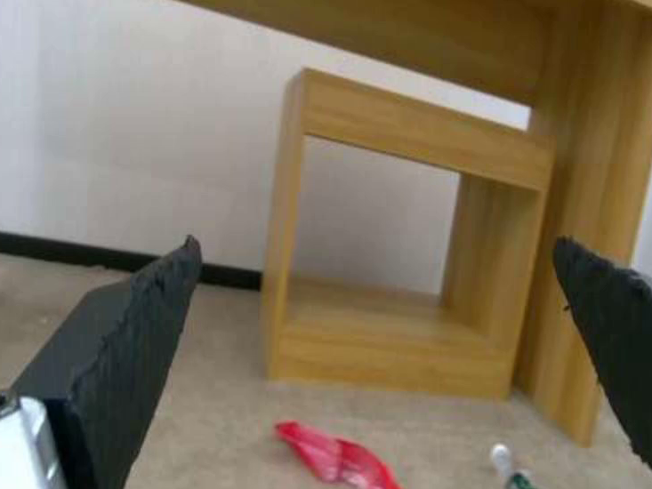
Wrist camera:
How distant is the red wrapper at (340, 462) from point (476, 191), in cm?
About 79 cm.
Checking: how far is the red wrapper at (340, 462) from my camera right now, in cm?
About 66 cm.
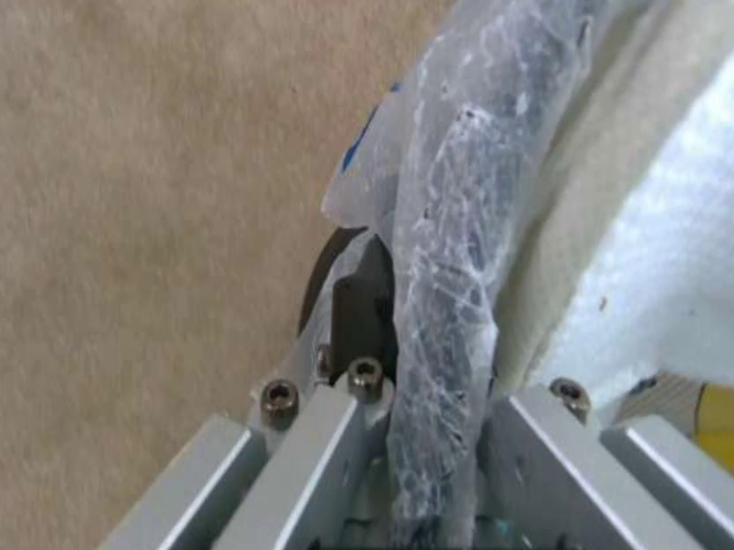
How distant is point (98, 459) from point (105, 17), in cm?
About 38 cm.
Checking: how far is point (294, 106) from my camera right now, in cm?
About 54 cm.
